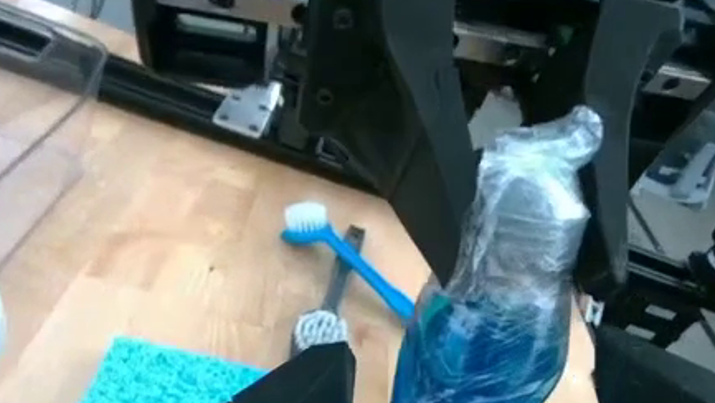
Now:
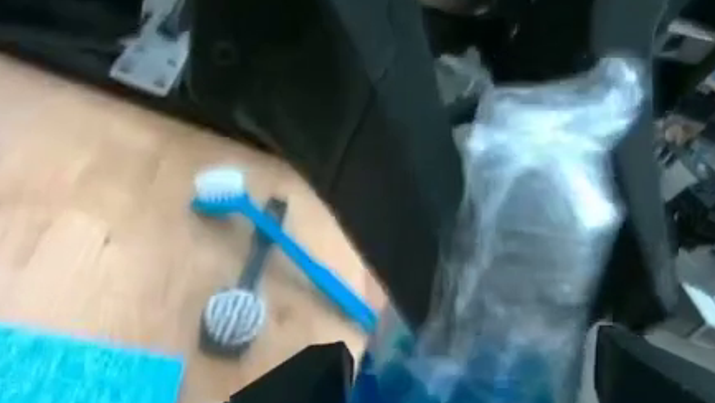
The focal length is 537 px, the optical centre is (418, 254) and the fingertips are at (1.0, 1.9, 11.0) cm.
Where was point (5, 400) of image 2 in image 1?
[140, 401]
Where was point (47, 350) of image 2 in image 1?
[169, 361]
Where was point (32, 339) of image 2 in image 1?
[158, 352]
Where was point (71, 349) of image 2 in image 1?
[188, 360]
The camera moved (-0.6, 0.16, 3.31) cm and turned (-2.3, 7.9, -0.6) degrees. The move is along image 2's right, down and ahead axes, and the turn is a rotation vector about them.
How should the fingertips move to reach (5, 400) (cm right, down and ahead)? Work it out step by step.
Same point in image 1: (140, 401)
Lens distortion: small, but there's too little parallax to triangulate reliably
Depth ≈ 24.9 cm
Right of the camera ≈ -19.4 cm
Down from the camera ≈ 6.9 cm
From the fingertips = (right, down, depth) - fingertips = (-19.4, 6.9, 24.9) - (1.0, 1.9, 11.0) = (-20.4, 5.0, 13.9) cm
Between the fingers? no
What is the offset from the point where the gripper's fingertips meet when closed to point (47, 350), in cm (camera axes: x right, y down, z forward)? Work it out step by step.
Same point in image 1: (169, 361)
Lens distortion: small, but there's too little parallax to triangulate reliably
Depth ≈ 27.4 cm
Right of the camera ≈ -19.2 cm
Down from the camera ≈ 5.0 cm
From the fingertips = (right, down, depth) - fingertips = (-19.2, 5.0, 27.4) - (1.0, 1.9, 11.0) = (-20.2, 3.1, 16.4) cm
Between the fingers? no
